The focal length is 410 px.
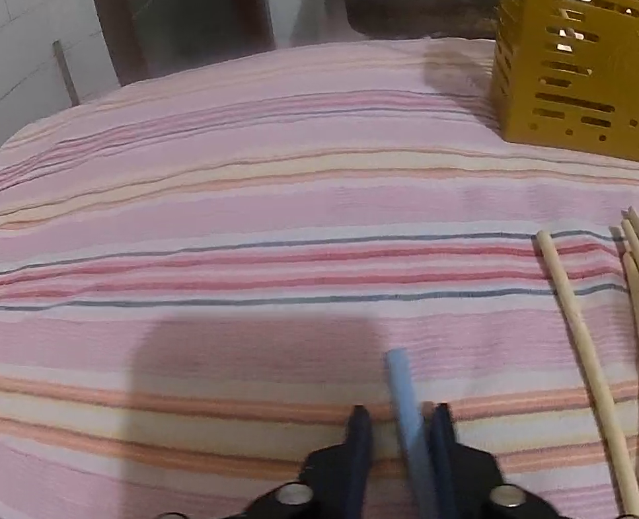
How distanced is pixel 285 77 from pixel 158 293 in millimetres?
214

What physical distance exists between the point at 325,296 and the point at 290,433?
2.11 inches

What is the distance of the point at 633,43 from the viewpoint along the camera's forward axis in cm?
14.6

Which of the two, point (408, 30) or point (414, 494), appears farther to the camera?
point (408, 30)

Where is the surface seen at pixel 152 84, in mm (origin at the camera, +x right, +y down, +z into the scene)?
(-175, -180, 365)

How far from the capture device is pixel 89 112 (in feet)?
1.165

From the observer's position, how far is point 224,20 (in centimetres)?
131.4

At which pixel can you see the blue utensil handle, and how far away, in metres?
(408,400), 0.117 metres

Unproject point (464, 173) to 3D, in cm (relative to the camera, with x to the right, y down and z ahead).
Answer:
(7.0, -4.4, 19.2)

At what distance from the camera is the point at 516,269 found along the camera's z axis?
0.480 ft

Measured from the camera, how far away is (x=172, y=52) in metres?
1.403

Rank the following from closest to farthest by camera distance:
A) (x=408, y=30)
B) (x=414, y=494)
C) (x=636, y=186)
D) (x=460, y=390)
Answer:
(x=414, y=494), (x=460, y=390), (x=636, y=186), (x=408, y=30)

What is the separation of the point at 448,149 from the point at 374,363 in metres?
0.131

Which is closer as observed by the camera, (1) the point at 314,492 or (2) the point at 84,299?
(1) the point at 314,492

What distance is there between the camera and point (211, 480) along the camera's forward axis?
0.112 meters

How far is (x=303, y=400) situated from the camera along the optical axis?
0.413ft

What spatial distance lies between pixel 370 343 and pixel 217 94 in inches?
10.07

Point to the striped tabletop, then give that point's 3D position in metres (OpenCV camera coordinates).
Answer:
(202, 229), at (-0.057, -0.016, 0.192)

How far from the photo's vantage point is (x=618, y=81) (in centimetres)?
16.6
